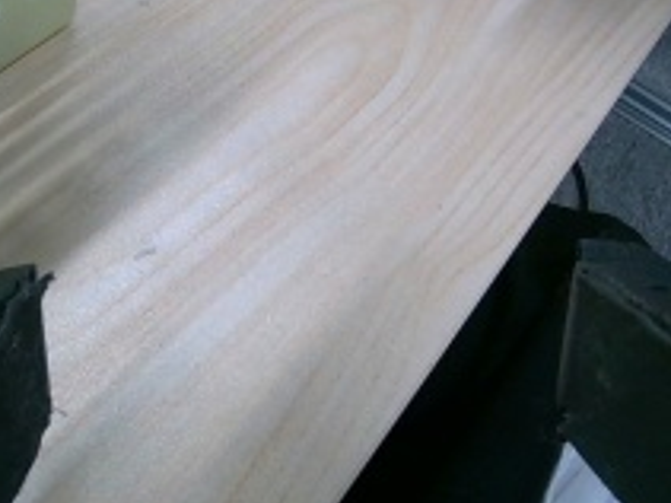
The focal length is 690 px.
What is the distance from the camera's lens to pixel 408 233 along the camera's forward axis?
0.515ft

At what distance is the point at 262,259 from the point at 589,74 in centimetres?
11.7

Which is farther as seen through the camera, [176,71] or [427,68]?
[427,68]

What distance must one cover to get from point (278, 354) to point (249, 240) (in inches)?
1.02

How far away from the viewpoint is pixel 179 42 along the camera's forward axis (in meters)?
0.167

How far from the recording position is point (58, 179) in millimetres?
138

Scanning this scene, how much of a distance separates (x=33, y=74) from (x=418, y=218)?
93 mm

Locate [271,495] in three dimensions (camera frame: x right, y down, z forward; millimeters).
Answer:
(-11, 42, 119)

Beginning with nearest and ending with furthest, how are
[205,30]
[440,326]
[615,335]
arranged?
[615,335] → [440,326] → [205,30]

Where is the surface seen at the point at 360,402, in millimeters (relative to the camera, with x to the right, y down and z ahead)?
(4, 29, 133)

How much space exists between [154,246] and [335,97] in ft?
0.206

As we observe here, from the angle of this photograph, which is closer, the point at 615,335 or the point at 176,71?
the point at 615,335

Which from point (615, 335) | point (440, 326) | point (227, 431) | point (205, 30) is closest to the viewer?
point (615, 335)

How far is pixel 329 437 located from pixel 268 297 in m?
0.030

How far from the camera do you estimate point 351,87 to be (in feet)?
0.576

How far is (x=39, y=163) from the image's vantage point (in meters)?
0.139

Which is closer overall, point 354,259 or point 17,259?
point 17,259

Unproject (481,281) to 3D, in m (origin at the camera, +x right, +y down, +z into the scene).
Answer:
(0.031, 0.007, 0.156)

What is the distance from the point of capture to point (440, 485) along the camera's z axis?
0.698ft

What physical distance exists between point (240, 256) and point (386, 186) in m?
0.041

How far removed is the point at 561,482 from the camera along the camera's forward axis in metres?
0.226

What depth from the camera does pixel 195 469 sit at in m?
0.118

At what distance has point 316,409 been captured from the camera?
0.130 meters
